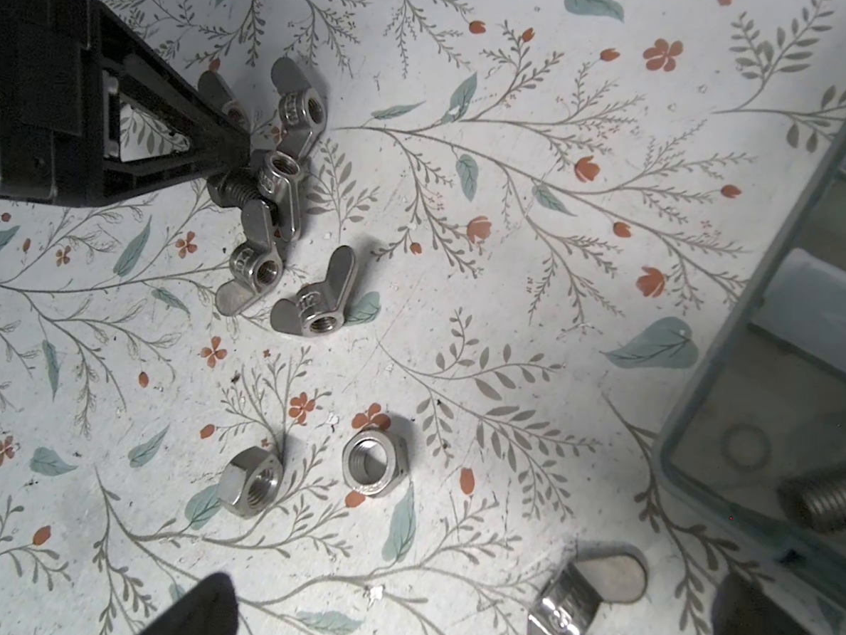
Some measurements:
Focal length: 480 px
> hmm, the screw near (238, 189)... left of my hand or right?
left
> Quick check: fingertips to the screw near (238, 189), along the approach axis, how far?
0.18 meters
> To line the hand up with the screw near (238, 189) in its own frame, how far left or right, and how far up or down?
left 0.11 meters; up 0.04 meters
